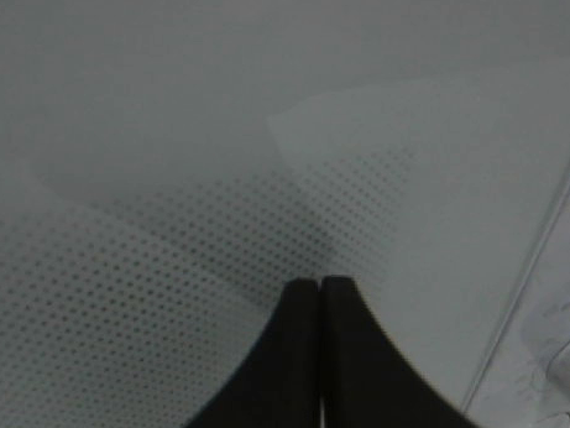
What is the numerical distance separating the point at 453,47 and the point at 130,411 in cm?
9.3

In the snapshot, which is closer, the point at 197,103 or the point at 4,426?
the point at 197,103

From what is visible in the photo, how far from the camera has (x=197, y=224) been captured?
0.104m

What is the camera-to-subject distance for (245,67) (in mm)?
90

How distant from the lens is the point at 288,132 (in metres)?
0.101

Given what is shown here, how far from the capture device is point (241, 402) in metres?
0.079

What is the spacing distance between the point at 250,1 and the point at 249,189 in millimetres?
32

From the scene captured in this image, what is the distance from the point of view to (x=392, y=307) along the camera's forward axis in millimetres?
144

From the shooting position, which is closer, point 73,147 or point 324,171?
point 73,147

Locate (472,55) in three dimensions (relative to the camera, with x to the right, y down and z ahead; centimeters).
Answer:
(3.3, -2.8, 10.6)

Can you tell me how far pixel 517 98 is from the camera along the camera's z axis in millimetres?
118

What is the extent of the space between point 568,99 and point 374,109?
4.7 centimetres

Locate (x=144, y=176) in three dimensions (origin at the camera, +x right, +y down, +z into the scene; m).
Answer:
(-0.021, -0.006, 0.095)

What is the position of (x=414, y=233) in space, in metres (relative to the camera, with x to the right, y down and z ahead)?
(0.028, 0.004, 0.130)

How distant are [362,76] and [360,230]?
0.035m

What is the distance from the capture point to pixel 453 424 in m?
0.071

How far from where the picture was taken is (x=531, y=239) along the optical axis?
0.150 metres

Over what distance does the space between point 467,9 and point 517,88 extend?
24mm

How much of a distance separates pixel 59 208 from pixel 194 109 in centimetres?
2.5

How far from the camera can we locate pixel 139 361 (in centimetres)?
11.8

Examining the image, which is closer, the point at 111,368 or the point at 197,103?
the point at 197,103
